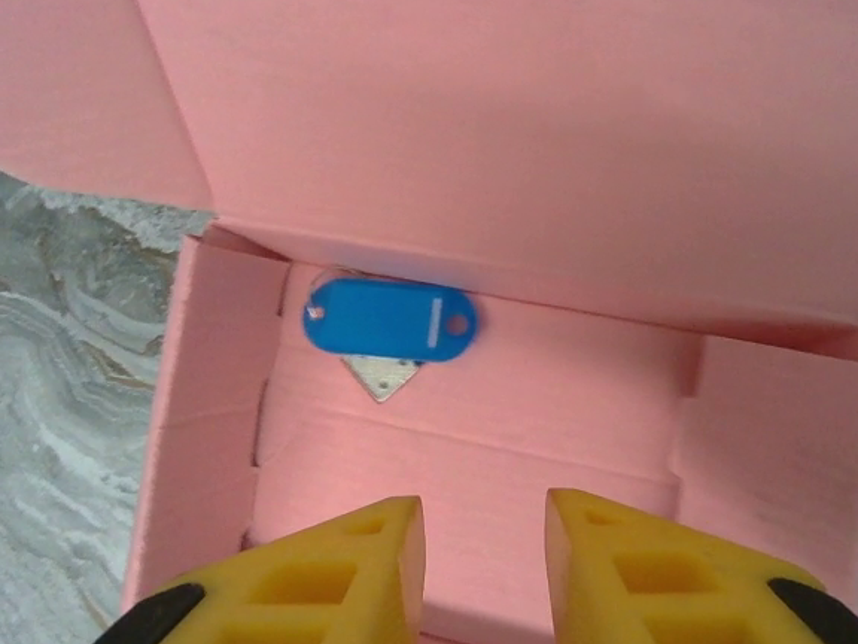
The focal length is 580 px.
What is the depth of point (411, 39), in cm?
9.2
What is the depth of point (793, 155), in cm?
9.4
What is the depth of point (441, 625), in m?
0.166
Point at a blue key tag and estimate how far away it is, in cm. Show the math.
Position in the image: (391, 319)
Edge pixels: (304, 311), (475, 327)
Apparent size = √((475 − 304)² + (327 − 311)²) = 172 px
Physical size ≈ 4.8 cm
Distance = focal length × physical size / apparent size = 580 × 4.8 / 172 = 16.2 cm
